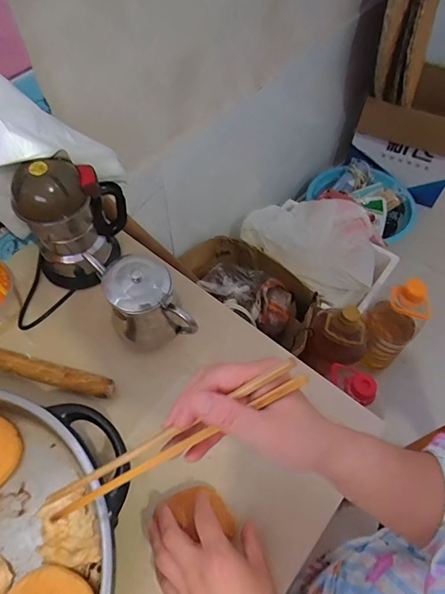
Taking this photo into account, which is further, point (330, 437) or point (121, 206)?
point (121, 206)

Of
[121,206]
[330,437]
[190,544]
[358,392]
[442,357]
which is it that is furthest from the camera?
[442,357]

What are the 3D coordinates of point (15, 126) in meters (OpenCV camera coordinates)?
(-0.250, -0.206, 0.485)

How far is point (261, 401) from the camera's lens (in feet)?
0.924

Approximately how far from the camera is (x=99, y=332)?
0.640 metres

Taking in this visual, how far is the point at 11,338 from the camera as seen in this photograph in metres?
0.590

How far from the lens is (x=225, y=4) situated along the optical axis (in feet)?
3.043

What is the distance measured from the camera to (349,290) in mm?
1302

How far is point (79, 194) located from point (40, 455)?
31.9 cm

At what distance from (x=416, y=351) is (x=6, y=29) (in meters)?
1.567

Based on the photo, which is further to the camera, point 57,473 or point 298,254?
point 298,254

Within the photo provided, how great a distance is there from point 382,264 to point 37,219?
1.117 metres

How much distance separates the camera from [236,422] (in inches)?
10.57

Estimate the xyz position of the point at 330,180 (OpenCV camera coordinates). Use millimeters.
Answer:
(457, -491, 1701)

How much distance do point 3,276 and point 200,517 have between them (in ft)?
1.289

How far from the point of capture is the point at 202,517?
41.2cm

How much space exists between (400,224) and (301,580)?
1495 millimetres

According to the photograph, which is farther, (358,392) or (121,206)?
(358,392)

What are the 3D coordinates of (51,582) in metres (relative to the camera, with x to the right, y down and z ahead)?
(-0.155, 0.259, 0.365)

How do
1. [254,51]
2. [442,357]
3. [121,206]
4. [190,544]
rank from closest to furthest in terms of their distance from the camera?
[190,544], [121,206], [254,51], [442,357]

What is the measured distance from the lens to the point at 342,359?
3.370 feet

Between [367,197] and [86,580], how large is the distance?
62.13 inches

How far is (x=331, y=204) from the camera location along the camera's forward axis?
4.219 feet
